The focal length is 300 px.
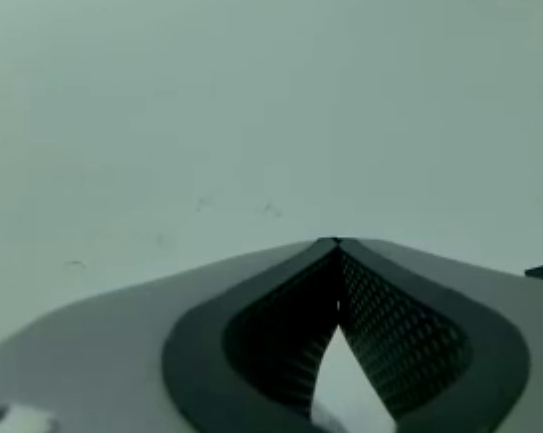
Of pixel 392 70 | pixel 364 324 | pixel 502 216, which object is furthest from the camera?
pixel 392 70

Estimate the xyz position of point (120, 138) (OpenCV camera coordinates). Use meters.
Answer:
(-0.182, -0.081, 0.348)

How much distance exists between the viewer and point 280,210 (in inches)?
12.56

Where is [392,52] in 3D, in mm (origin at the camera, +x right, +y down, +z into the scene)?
(171, -228, 362)

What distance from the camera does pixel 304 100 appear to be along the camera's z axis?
0.350 metres

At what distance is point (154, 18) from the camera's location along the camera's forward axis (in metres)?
0.400

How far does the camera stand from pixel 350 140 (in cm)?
33.2

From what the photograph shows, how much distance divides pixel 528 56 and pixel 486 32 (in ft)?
0.293

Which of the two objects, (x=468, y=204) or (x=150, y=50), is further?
(x=150, y=50)

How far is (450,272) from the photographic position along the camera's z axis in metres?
0.082

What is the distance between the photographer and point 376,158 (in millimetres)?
325

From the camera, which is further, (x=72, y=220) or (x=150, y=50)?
(x=150, y=50)

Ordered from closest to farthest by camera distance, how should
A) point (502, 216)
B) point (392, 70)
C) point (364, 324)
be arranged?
point (364, 324)
point (502, 216)
point (392, 70)

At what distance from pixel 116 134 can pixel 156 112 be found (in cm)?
5.5

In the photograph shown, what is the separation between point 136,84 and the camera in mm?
368

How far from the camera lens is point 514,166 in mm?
307

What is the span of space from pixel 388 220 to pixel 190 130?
243mm

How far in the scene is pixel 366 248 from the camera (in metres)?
0.106

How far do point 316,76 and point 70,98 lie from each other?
1.102 feet

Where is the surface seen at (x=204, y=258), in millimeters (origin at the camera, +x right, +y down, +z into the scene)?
(-64, 41, 312)

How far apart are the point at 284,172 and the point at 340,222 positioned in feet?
0.261

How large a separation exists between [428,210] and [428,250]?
0.043 meters
